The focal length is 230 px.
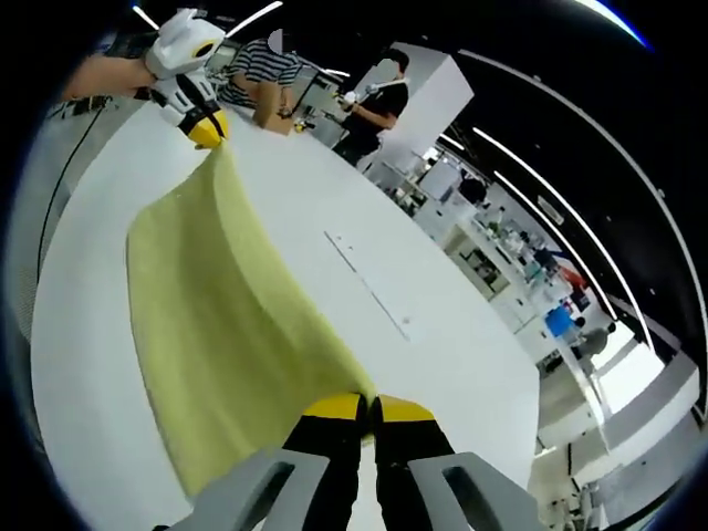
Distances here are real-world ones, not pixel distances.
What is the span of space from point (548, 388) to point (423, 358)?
318.4 centimetres

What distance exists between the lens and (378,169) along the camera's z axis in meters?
2.536

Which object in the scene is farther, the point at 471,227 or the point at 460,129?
the point at 460,129

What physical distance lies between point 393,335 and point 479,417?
240 mm

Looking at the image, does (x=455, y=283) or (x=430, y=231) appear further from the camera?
(x=430, y=231)

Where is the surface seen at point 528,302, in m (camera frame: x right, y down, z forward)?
(1.482, 0.150, 1.762)

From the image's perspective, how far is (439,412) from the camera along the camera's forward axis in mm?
321

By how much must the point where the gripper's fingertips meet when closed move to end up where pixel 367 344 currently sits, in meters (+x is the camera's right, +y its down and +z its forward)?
(-0.007, 0.032, 0.217)

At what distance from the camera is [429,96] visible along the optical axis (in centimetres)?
200.5

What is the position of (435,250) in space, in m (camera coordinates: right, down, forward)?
(0.274, -0.139, 0.882)

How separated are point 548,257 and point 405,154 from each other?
4468 mm

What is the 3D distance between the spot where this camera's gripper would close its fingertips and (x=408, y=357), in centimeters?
26.1

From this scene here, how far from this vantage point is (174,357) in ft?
0.493

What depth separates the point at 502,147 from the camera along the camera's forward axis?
352.9 cm

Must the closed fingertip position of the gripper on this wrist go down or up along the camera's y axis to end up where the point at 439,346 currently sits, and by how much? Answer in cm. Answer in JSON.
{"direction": "down", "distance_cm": 6.8}

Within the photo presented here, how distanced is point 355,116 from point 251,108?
80.8 cm

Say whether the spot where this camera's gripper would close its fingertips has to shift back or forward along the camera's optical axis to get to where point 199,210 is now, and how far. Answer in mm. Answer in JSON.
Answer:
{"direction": "forward", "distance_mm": 58}

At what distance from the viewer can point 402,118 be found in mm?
2137

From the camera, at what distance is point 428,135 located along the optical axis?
2524mm

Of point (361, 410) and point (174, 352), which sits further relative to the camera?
point (174, 352)

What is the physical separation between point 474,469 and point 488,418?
44.4cm

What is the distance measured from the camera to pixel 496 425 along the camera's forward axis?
1.202 ft

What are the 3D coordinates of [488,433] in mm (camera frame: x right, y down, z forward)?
(236, 281, 339)

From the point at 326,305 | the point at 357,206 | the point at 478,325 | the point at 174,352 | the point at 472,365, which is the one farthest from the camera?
the point at 357,206

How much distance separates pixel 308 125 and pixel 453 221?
1547 millimetres

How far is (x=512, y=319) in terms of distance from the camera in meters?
1.853

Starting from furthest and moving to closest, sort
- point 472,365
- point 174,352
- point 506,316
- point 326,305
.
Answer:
point 506,316
point 472,365
point 326,305
point 174,352
